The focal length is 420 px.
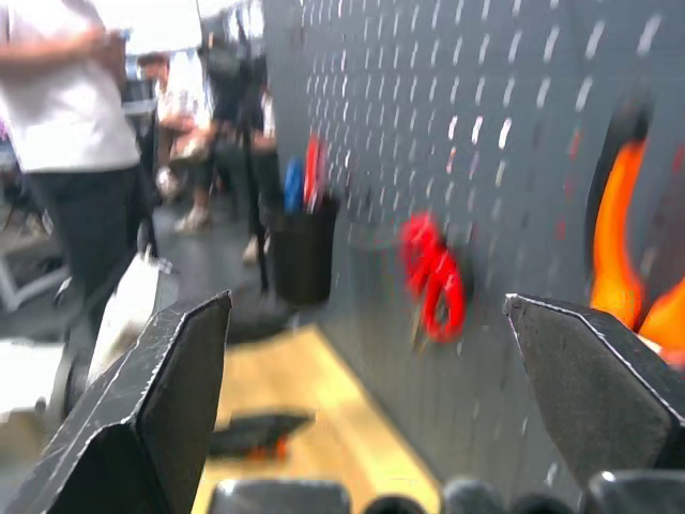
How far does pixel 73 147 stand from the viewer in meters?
1.03

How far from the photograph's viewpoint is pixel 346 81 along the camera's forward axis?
427 millimetres

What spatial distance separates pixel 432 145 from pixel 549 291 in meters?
0.14

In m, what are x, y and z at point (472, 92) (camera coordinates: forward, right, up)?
(0.275, 0.088, 0.108)

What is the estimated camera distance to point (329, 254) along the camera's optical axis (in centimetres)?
42.3

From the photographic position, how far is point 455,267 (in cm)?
31.4

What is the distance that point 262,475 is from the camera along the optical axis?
16.25 inches

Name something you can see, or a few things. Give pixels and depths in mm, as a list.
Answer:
- person (75,119): 1024 mm

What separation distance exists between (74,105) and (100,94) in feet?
0.21

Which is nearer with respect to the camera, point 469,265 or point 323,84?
point 469,265

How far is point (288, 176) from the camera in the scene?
0.41m

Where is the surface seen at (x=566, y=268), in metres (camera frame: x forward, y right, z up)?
(0.238, 0.130, -0.006)

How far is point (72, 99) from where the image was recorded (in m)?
1.02

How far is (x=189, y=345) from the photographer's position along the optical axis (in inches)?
2.98

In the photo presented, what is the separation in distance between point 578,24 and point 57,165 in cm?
115.4

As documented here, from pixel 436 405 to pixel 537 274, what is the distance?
0.20 m

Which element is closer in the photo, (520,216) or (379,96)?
(520,216)
